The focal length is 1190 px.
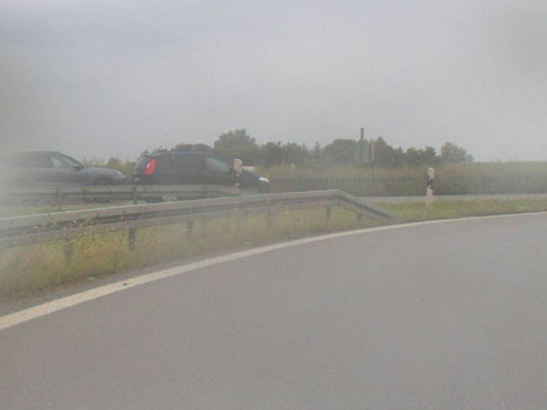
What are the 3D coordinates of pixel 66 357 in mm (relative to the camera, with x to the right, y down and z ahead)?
(-1454, 1018, 8364)

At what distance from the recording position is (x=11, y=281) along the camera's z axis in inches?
469

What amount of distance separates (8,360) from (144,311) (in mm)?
2728

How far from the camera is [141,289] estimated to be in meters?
12.5

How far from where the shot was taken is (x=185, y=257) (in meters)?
16.4

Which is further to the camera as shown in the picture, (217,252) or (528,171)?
(528,171)

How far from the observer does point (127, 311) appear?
10959mm

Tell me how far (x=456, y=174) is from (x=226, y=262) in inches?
1378

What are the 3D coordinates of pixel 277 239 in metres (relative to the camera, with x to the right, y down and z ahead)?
(0.05, 0.55, 19.99)

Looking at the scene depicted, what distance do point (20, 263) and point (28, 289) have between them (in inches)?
22.9

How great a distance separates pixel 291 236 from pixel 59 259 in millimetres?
6965

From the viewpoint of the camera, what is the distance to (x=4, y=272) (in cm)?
1246

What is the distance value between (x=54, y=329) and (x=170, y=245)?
7.28 metres

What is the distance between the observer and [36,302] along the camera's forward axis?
1144 cm

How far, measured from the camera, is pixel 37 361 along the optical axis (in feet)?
27.3

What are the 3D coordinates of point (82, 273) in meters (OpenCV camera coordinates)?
(-2.17, 0.74, 13.48)

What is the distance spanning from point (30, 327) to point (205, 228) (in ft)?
31.9

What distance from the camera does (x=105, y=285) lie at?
42.0 ft

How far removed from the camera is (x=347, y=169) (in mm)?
49038
